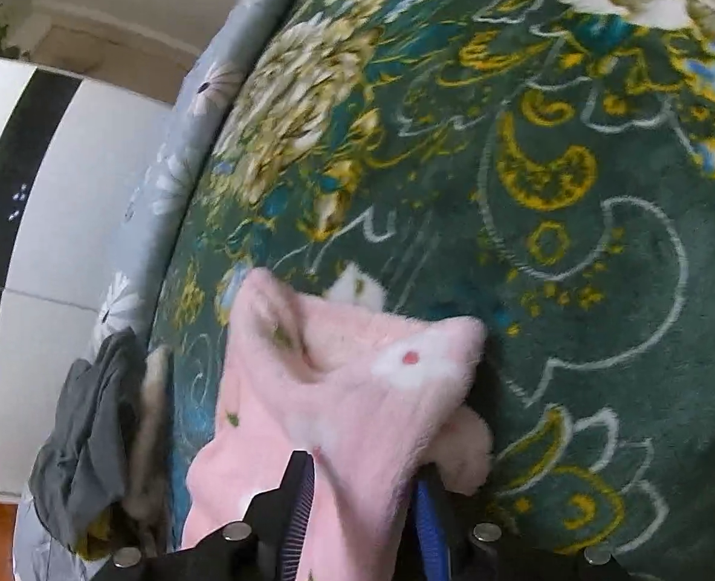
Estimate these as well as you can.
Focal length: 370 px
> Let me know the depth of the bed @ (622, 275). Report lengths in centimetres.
Approximately 11.4 cm.
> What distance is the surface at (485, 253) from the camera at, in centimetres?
Maybe 16.1 cm.
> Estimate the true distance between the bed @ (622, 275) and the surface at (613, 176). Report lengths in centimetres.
Straight line: 4.5 cm.
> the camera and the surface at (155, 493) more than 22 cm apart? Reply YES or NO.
YES
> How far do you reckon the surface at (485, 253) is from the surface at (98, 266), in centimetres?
Approximately 188.0 cm.
